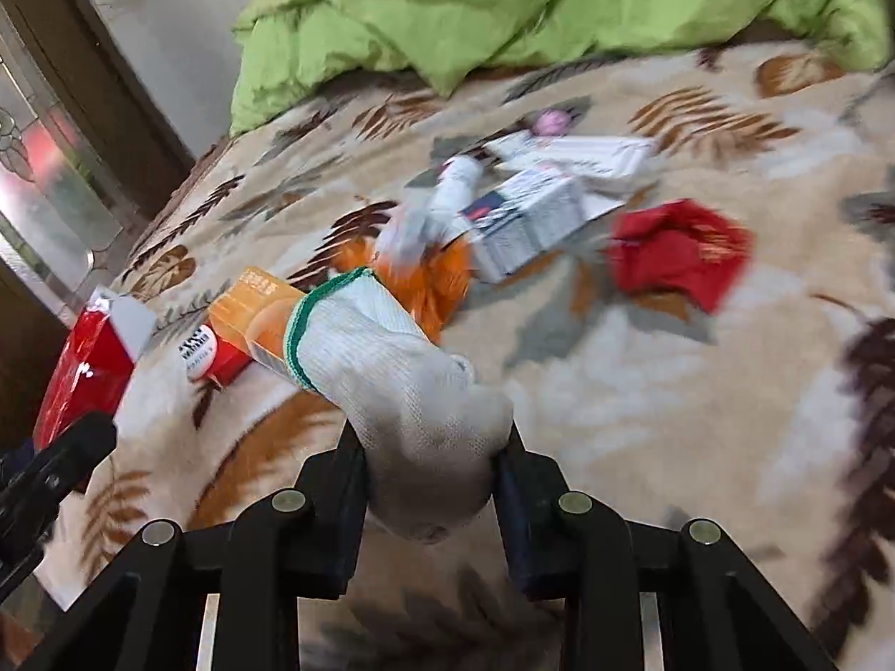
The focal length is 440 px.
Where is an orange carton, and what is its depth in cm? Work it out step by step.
Pixel: (248, 316)
Edges: (247, 352), (287, 283)
Size in pixels = √((287 - 247)² + (352 - 283)²) = 80 px
True size ≈ 5.1 cm
Distance = focal length · true size / size in pixels = 440 · 5.1 / 80 = 28.1 cm
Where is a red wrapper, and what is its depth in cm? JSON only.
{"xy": [109, 336], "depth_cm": 13.8}
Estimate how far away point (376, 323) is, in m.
0.14
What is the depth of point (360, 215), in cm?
36.9
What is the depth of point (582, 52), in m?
0.46
